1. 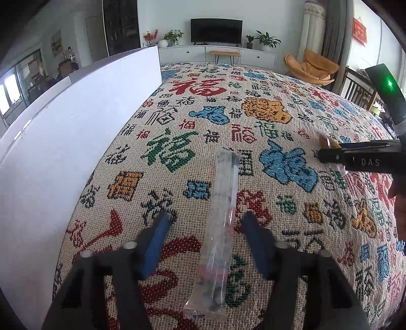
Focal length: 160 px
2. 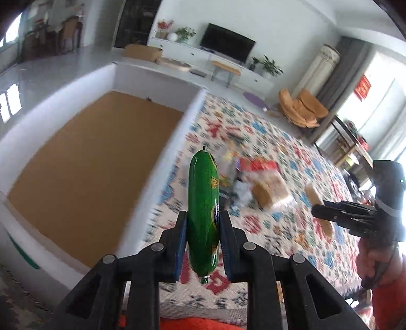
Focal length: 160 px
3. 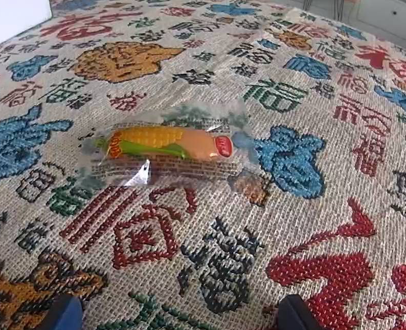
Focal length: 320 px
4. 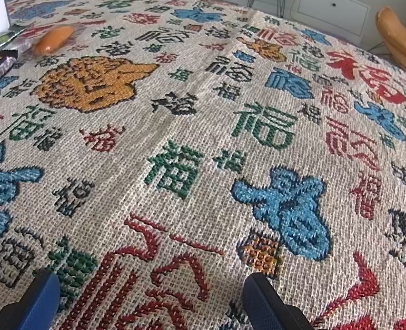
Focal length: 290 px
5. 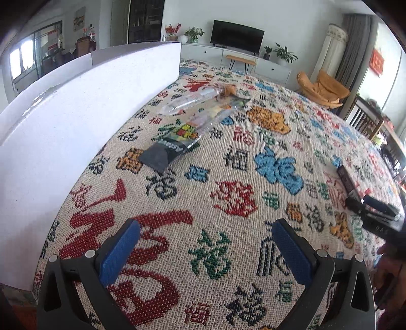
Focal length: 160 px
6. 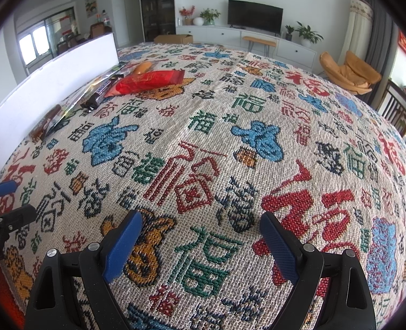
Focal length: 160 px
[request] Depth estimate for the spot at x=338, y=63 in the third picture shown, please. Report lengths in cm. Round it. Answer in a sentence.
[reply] The camera is separated from the spot at x=338, y=63 in the third picture shown by 31cm.
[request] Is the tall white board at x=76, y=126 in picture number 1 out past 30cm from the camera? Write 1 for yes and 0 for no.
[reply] 0
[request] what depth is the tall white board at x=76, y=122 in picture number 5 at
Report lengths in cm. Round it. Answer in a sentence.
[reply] The distance between the lens and the tall white board at x=76, y=122 in picture number 5 is 12cm.
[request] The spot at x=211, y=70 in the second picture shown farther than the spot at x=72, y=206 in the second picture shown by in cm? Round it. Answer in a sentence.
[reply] The distance from the camera to the spot at x=211, y=70 in the second picture shown exceeds that to the spot at x=72, y=206 in the second picture shown by 225cm.
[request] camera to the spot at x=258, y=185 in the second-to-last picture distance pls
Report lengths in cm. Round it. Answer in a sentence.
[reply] The distance between the camera and the spot at x=258, y=185 in the second-to-last picture comes out to 17cm.
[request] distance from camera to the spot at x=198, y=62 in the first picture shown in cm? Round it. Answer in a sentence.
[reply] The depth at the spot at x=198, y=62 in the first picture shown is 215cm.
